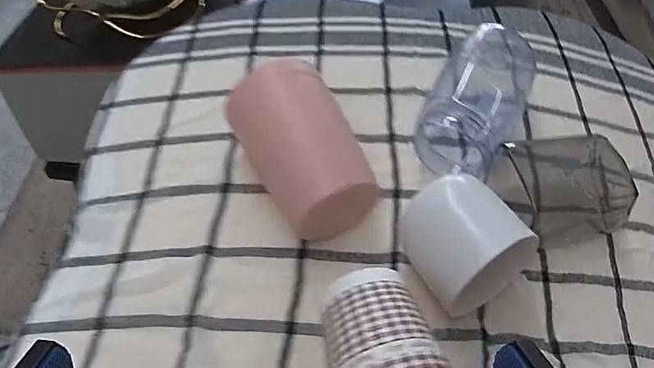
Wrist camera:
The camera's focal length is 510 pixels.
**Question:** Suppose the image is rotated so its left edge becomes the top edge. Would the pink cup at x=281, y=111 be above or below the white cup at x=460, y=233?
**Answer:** above

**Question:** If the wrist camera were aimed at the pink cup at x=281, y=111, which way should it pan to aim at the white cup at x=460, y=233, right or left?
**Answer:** right

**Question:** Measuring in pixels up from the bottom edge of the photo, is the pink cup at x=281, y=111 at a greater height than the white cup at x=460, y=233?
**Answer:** yes

